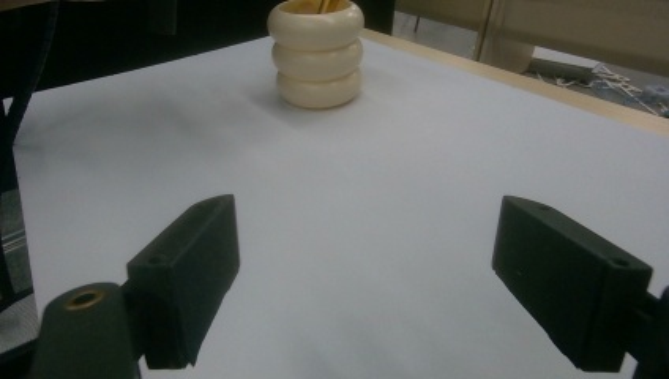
1. Locate the holder and estimate the distance from the camera (millimeters). If it isn't there, say "missing".
<316, 54>, 356 mm
